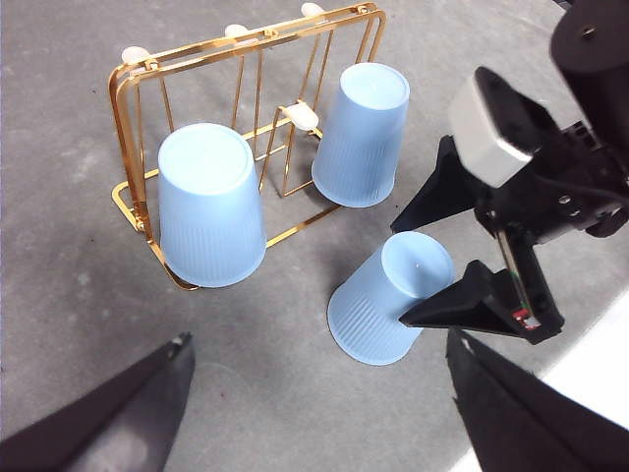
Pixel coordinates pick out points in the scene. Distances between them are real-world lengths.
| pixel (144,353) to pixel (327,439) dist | 15.7 centimetres |
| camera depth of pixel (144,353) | 35.0 centimetres |
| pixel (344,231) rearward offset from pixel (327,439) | 10.9 centimetres |
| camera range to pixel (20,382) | 32.0 centimetres |
